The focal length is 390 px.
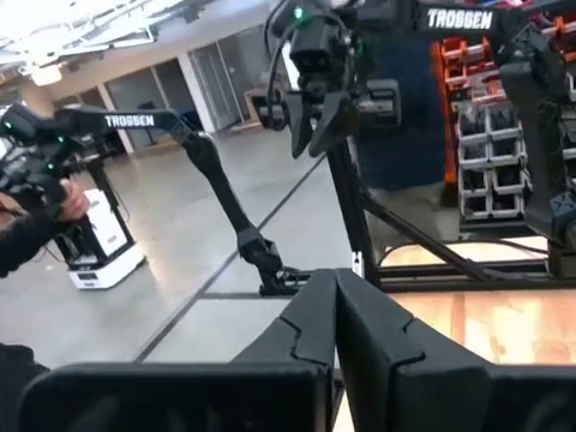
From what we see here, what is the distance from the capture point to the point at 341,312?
0.278 ft

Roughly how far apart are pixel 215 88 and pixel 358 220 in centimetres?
538.0

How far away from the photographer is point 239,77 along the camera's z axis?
5.602 metres

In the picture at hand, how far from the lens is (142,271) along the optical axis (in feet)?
11.226

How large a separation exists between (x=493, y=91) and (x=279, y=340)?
2.335 meters

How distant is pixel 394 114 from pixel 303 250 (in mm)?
2503

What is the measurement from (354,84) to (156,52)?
19.144 feet

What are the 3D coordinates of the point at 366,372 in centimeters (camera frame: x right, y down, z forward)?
(1.4, 2.9, 7.0)

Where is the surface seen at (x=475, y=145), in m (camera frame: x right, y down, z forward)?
(1.057, -0.395, 2.144)

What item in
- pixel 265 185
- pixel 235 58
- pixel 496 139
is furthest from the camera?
pixel 235 58

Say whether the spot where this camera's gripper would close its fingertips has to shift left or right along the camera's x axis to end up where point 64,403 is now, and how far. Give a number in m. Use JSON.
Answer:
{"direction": "left", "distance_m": 0.032}

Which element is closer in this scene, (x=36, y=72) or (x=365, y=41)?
(x=365, y=41)

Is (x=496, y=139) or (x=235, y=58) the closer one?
(x=496, y=139)

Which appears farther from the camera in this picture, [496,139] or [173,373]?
[496,139]

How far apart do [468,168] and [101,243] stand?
9.527 ft

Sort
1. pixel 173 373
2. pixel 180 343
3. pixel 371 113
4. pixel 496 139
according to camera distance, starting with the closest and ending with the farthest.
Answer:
pixel 173 373 < pixel 371 113 < pixel 496 139 < pixel 180 343

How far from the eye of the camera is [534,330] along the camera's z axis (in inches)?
24.37

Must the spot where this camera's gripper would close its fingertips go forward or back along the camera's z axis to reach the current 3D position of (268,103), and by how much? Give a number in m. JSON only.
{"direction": "forward", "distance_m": 0.381}

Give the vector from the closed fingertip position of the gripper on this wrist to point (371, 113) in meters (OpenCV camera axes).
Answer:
(0.087, -0.141, 0.347)

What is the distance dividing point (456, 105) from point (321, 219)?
58.34 inches

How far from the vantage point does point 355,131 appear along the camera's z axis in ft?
1.528

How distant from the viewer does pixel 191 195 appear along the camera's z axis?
501.4 cm

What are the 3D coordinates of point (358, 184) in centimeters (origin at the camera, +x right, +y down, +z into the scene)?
(13.5, -6.1, 73.9)

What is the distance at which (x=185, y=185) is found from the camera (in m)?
5.281

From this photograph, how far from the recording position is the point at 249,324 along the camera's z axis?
227.8cm

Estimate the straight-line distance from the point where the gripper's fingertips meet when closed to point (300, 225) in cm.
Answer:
322.1

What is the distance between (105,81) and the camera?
568.1cm
